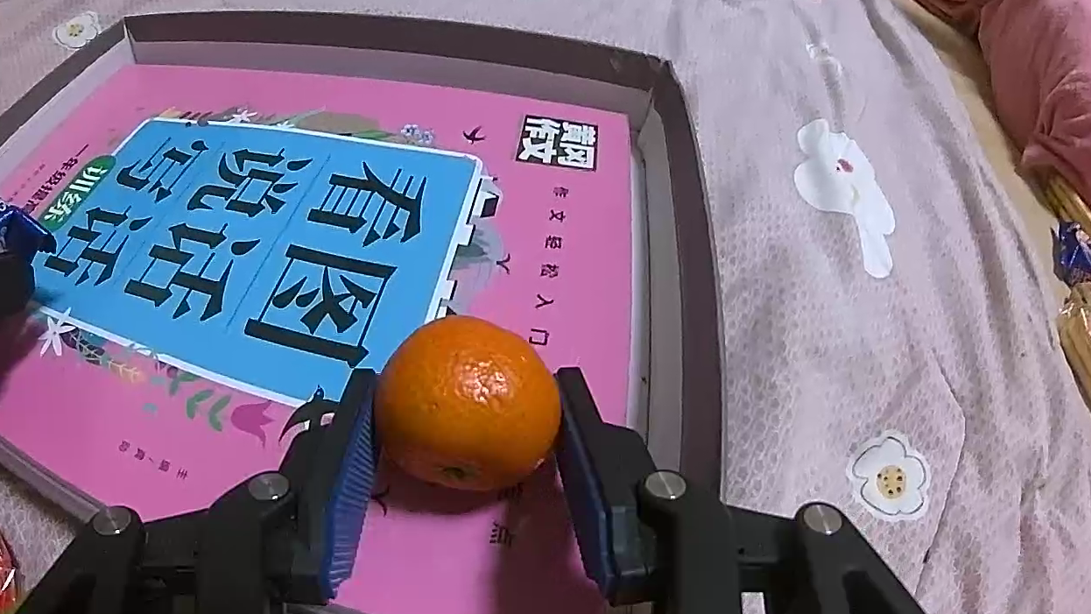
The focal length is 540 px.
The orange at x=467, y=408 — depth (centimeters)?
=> 9.4 centimeters.
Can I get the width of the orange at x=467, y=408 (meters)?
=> 0.036 meters.
